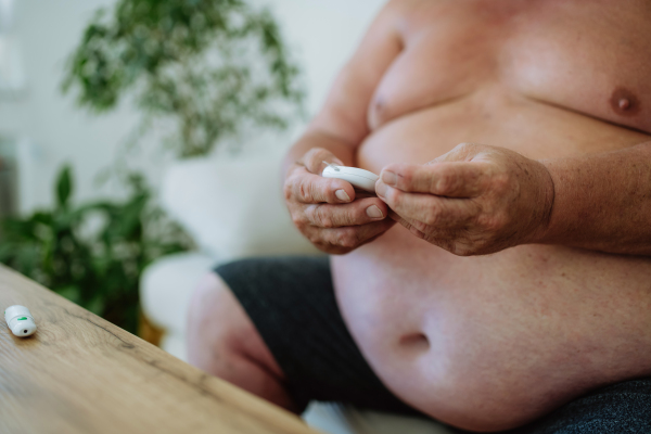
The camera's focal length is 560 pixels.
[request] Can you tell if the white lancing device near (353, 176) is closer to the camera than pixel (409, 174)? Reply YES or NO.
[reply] NO
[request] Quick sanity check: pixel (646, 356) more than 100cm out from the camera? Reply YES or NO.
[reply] NO
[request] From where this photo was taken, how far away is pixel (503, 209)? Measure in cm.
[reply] ~49.1cm
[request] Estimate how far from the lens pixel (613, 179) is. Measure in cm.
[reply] ~56.1cm
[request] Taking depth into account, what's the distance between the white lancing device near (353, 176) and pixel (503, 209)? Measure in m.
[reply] ~0.147m
